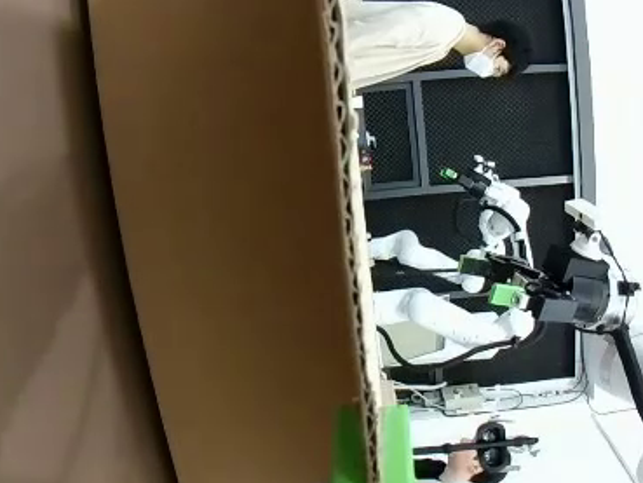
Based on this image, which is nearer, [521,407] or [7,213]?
[7,213]

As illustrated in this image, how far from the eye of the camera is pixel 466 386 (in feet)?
17.277

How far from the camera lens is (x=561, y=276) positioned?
28.43 inches

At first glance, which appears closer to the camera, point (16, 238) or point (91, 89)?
point (16, 238)

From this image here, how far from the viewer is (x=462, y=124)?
4882 millimetres

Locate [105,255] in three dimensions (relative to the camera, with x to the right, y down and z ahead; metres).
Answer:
(-0.094, 0.005, 0.262)

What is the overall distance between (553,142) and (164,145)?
498.3cm

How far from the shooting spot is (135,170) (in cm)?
25.0

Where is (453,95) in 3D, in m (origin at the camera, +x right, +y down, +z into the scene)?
(1.031, -1.174, 4.829)

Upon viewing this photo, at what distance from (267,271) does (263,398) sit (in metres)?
0.056

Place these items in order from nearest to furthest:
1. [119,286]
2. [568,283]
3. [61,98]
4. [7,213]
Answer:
[7,213] < [61,98] < [119,286] < [568,283]

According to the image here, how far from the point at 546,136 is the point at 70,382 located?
5021mm

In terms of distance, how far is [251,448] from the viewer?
26.4 centimetres

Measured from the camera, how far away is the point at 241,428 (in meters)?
0.263

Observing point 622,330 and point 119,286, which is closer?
point 119,286

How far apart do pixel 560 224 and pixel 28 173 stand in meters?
5.193

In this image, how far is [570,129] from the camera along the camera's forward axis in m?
4.731

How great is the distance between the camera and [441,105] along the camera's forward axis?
15.957 ft

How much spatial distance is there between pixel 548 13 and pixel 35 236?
4.995m

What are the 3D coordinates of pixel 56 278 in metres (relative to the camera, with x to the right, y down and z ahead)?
(-0.097, 0.012, 0.216)

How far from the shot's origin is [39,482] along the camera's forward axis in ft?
0.586

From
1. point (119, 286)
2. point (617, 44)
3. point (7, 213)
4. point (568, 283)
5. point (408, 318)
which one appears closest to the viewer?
point (7, 213)

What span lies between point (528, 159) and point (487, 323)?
3144 mm
